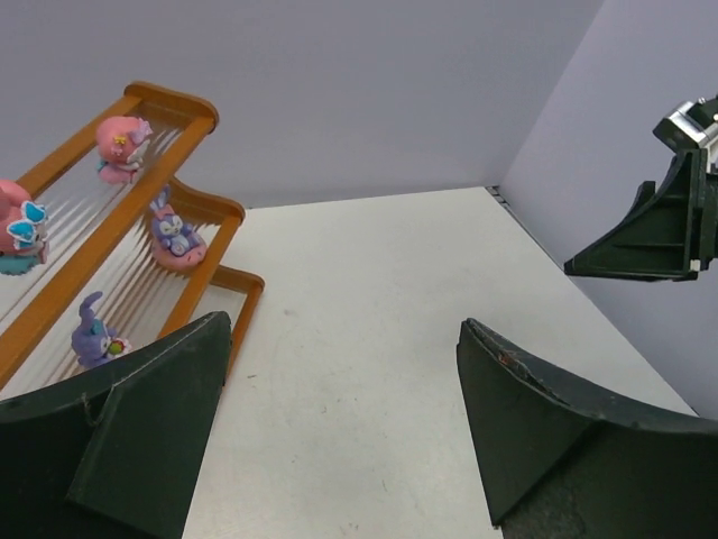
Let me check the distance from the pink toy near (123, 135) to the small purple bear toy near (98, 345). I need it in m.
0.182 metres

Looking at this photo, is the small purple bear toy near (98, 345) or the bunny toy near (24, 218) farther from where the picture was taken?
The small purple bear toy

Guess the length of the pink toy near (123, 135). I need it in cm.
5.8 centimetres

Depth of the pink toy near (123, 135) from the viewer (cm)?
36.4 centimetres

